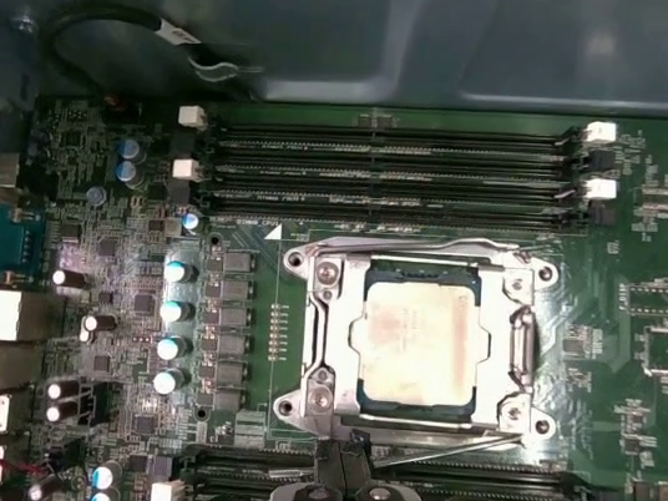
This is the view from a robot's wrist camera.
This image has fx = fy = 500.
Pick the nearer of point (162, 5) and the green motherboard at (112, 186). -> point (162, 5)
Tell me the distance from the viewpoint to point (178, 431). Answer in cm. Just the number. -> 18.3
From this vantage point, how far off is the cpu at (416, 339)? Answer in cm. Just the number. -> 18.0
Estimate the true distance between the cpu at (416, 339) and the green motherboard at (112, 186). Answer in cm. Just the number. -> 13.4
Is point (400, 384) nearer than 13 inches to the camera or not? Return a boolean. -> True
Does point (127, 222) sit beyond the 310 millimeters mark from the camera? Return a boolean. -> False
